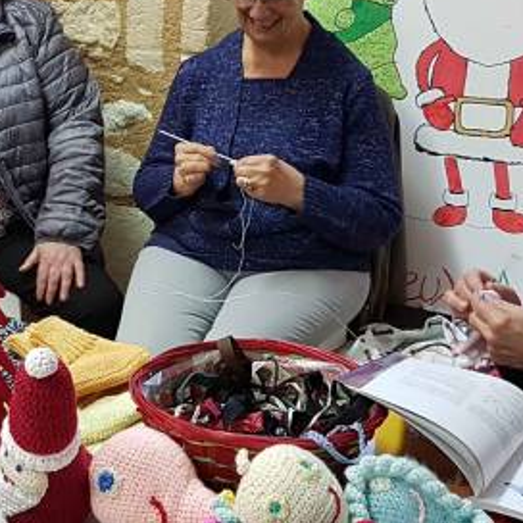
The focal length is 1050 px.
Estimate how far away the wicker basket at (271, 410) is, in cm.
120.3
